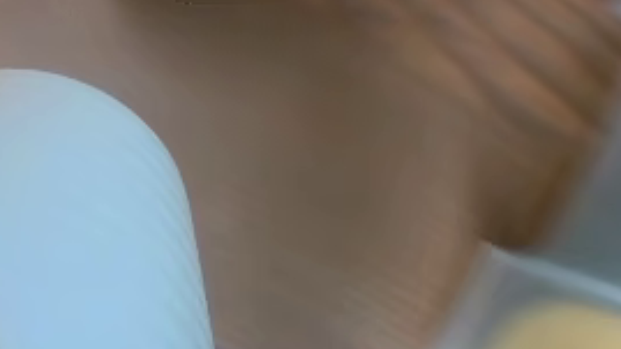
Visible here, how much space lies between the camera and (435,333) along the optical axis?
315 mm

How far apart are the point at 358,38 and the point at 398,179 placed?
0.186ft

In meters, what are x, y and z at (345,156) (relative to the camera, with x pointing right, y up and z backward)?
(0.012, 0.007, -0.293)

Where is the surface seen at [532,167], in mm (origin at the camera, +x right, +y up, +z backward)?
(86, 3, -313)

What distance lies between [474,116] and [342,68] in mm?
57

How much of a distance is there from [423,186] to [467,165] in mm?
19

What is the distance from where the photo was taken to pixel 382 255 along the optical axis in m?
0.304

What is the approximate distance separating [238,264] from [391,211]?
0.063 meters

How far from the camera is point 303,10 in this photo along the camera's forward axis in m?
0.279

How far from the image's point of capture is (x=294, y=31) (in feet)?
0.917

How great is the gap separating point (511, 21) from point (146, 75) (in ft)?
0.465

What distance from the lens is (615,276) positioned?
1.082ft

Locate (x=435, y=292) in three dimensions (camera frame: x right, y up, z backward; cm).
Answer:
(4.8, -4.7, -31.2)

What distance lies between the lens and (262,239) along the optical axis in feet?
0.952

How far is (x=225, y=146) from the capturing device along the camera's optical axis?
28.0cm

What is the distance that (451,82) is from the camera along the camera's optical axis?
29.9cm

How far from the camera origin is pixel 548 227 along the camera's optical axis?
31.9cm

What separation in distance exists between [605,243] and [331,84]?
0.133 metres
